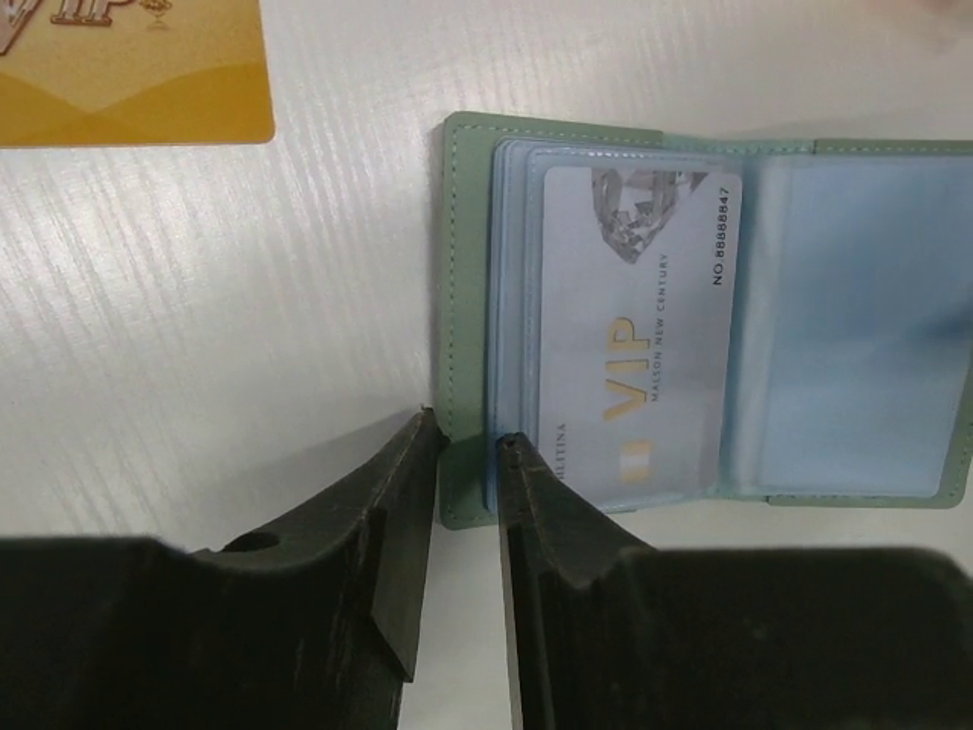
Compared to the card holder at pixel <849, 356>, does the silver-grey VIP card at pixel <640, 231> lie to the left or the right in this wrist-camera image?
Left

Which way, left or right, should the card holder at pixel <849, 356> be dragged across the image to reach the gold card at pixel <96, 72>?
Left

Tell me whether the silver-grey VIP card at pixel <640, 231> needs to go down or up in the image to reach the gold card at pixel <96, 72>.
Up

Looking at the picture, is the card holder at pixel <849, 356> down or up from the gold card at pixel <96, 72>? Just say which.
Down

